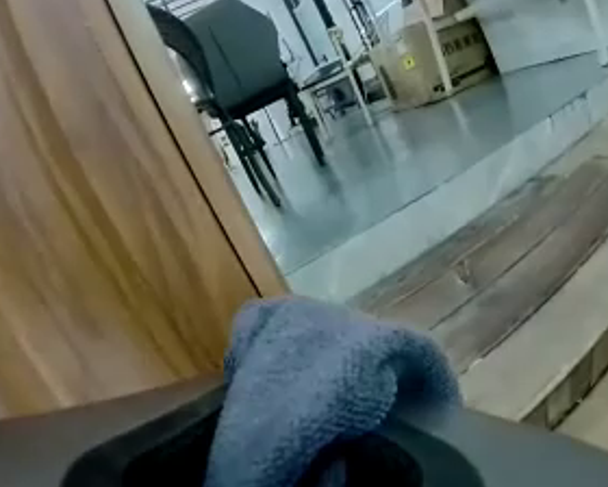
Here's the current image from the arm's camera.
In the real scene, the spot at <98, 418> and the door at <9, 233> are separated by 9.3cm, point to point.
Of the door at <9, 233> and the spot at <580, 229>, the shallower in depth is the door at <9, 233>.
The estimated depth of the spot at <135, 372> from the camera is 13.6cm.
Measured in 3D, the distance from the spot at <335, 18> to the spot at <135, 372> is 488.2cm.
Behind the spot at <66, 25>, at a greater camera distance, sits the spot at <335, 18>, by 378.1cm.
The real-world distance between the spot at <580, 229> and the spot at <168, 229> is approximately 60.9cm.
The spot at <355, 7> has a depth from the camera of 339.5cm.
